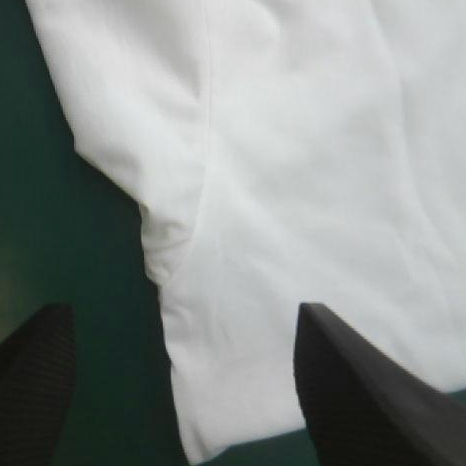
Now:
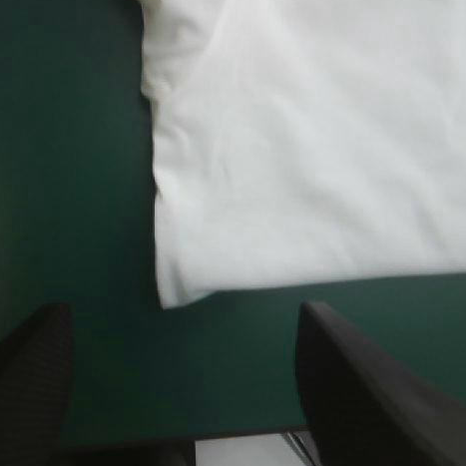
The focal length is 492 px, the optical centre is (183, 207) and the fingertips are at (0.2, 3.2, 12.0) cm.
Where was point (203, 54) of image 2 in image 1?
[190, 242]
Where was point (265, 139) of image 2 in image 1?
[254, 300]
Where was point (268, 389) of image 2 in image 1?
out of view
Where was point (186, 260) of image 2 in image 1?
[204, 421]
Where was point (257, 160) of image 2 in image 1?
[250, 320]
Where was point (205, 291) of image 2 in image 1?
[223, 447]
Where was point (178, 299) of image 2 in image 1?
[202, 457]
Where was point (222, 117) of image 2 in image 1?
[214, 289]
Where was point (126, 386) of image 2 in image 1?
out of view
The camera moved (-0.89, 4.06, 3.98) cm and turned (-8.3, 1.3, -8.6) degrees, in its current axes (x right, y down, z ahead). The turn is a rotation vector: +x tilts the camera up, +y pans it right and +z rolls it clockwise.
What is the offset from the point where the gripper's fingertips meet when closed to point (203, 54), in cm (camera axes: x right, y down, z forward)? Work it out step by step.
Match in image 1: (190, 242)
Lens distortion: small
With the camera's turn undone = (190, 242) rotated by (8.3, -1.3, 8.6) degrees = (179, 171)
Parallax in y = 171 - 54 = 117 px
Pixels from centre = 171 - 207 = -36 px
Depth = (focal length · move down - pixels from centre · move ahead) / parallax = (492 · 4.06 - (-36) · 3.98) / 117 = (1997.52 - (-143.28)) / 117 = 2140.8 / 117 = 18.3 cm
Right of the camera = (x - centre x) · depth / focal length = (203 - 183) · 18.3 / 492 = 0.7 cm
Down from the camera = (y - centre y) · depth / focal length = (54 - 207) · 18.3 / 492 = -5.7 cm
From the fingertips = (right, down, depth) - fingertips = (0.7, -5.7, 18.3) - (0.2, 3.2, 12.0) = (0.5, -8.9, 6.3) cm
If I closed now, would that point be between the fingertips? no
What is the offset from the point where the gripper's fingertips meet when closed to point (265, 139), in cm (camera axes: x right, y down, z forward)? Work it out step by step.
Match in image 1: (254, 300)
Lens distortion: small
With the camera's turn undone = (254, 300) rotated by (8.3, -1.3, 8.6) degrees = (232, 236)
Parallax in y = 236 - 139 = 97 px
Pixels from centre = 236 - 207 = 29 px
Depth = (focal length · move down - pixels from centre · move ahead) / parallax = (492 · 4.06 - 29 · 3.98) / 97 = (1997.52 - 115.42) / 97 = 1882.1 / 97 = 19.4 cm
Right of the camera = (x - centre x) · depth / focal length = (265 - 183) · 19.4 / 492 = 3.2 cm
Down from the camera = (y - centre y) · depth / focal length = (139 - 207) · 19.4 / 492 = -2.7 cm
From the fingertips = (right, down, depth) - fingertips = (3.2, -2.7, 19.4) - (0.2, 3.2, 12.0) = (3.0, -5.9, 7.4) cm
If I closed now, would that point be between the fingertips? no
